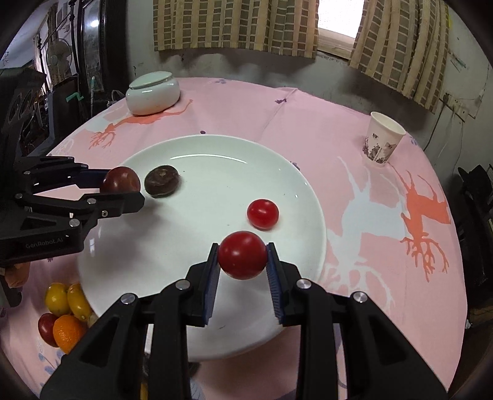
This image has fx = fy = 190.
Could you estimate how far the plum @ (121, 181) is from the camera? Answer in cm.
13.1
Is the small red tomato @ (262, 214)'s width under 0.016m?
No.
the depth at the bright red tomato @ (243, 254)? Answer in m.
0.100
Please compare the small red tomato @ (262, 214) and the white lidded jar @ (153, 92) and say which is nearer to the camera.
small red tomato
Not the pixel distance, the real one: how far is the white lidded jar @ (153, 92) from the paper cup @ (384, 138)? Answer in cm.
45.8
